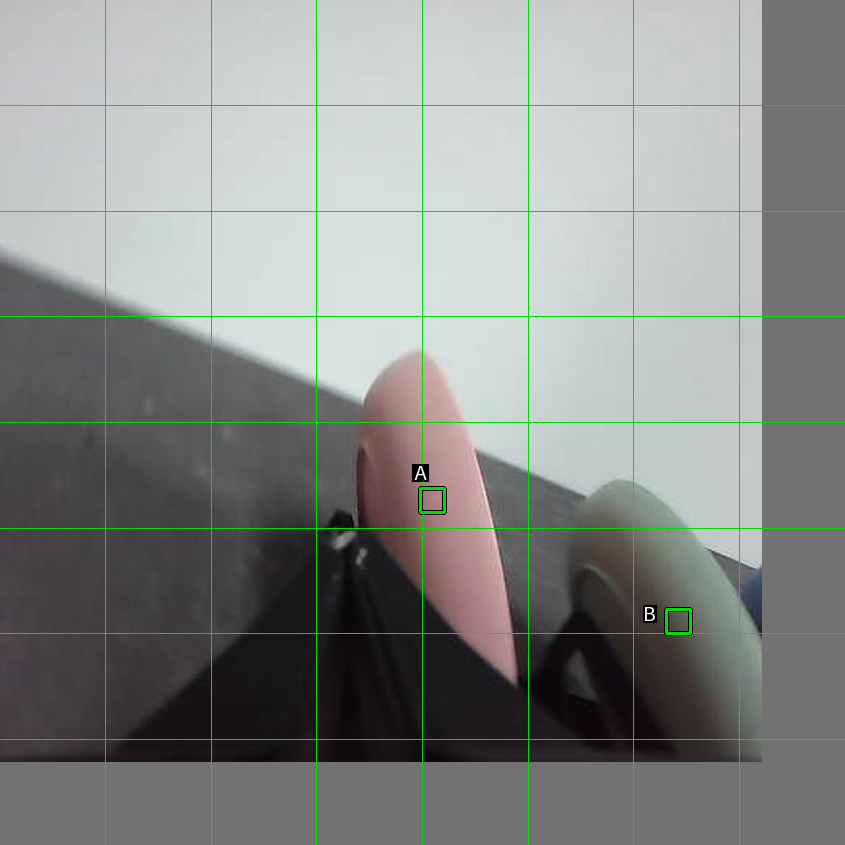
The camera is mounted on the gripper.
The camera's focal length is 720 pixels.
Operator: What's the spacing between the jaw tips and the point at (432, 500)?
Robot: About 12.9 centimeters
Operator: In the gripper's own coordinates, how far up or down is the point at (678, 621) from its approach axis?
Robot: Down by 12.8 centimeters
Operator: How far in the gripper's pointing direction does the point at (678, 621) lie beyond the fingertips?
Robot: About 14.3 centimeters
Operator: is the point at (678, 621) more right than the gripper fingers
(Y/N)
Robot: Y
